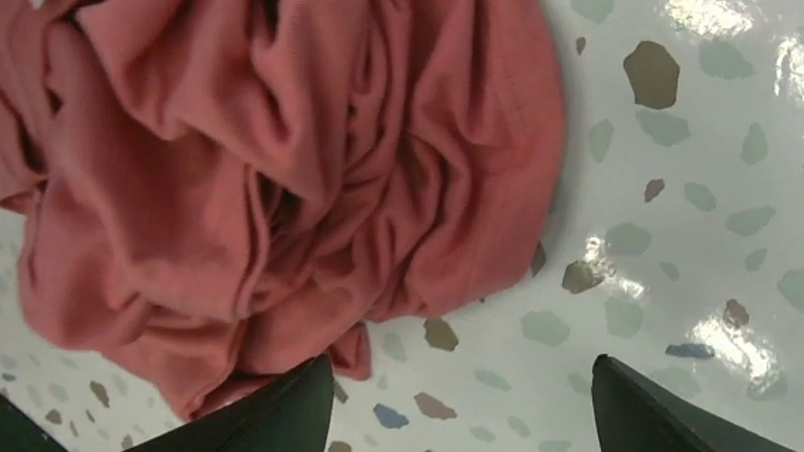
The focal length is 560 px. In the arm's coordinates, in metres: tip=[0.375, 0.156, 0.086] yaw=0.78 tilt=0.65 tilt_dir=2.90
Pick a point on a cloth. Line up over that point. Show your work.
Cloth: pixel (266, 152)
Where the gripper would land: (535, 288)
Error right in the picture ~ -0.058 m
Error up in the picture ~ 0.055 m
Picture right, in the arm's axes = (cos(yaw), sin(yaw)) = (cos(0.78), sin(0.78)) = (0.711, 0.703)
Picture up, in the arm's axes = (-sin(yaw), cos(yaw)) = (-0.703, 0.711)
Move = error right * picture right + error up * picture up = -0.058 * (0.711, 0.703) + 0.055 * (-0.703, 0.711) = (-0.080, -0.002) m
New position = tip + move = (0.375, 0.156) + (-0.080, -0.002) = (0.295, 0.154) m
Length of the move = sqrt((-0.080)**2 + (-0.002)**2) = 0.080 m
Lined up before moving (within 0.02 m)? 0.080 >= 0.02, so no
